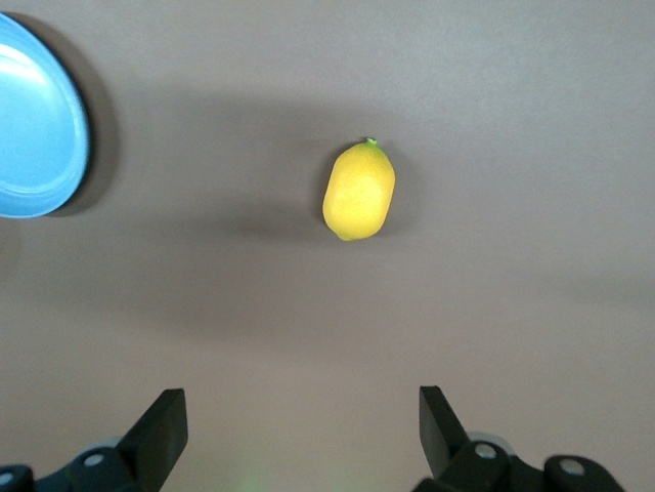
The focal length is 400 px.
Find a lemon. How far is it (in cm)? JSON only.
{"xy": [359, 192], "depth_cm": 32.9}
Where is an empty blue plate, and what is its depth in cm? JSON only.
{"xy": [36, 133], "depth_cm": 39.8}
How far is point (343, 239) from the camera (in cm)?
36.8
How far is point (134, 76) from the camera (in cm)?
37.1
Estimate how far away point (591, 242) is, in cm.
37.5
